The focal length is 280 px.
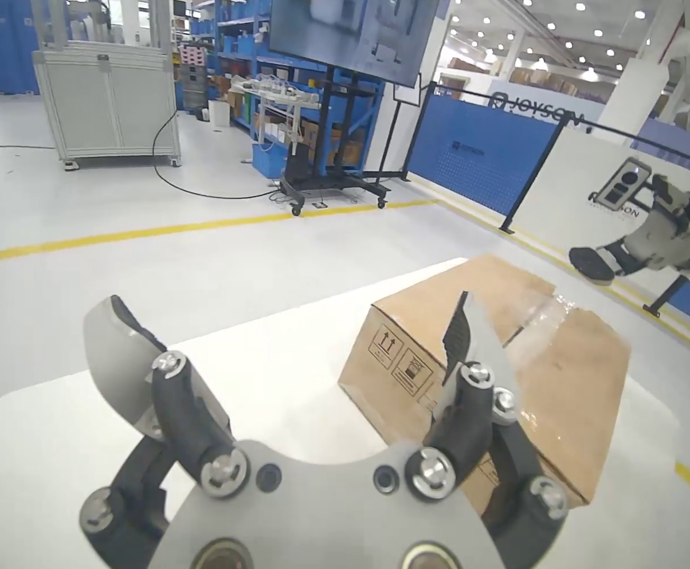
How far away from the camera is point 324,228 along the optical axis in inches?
85.14

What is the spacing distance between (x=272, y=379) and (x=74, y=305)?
1.296 m

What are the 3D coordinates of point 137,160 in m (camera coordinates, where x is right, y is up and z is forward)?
(-2.007, 1.210, 2.467)

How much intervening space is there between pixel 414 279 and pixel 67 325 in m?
1.356

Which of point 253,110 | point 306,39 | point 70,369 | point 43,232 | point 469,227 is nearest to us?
point 70,369

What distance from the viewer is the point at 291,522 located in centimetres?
4.8

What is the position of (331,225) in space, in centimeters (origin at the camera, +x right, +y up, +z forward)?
(-11.1, 48.0, 223.4)

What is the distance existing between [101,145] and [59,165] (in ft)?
1.406

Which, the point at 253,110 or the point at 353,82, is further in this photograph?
the point at 253,110

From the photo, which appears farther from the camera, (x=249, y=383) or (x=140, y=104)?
(x=140, y=104)

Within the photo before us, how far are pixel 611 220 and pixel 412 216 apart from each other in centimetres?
166.0

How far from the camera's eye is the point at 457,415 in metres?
0.073

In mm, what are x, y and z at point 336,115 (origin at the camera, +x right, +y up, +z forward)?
(-75, 1565, 2503)

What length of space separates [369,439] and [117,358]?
0.339m

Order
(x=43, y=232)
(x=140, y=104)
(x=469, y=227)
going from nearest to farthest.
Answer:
(x=43, y=232)
(x=140, y=104)
(x=469, y=227)

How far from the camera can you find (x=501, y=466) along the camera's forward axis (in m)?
0.075

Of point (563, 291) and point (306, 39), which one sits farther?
point (563, 291)

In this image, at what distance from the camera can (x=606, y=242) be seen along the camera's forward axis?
2.349 metres

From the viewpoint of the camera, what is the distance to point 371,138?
3077 mm

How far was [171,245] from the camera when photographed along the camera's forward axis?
1569mm

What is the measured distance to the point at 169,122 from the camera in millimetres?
2330

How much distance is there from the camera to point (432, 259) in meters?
2.125

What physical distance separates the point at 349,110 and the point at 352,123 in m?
0.479
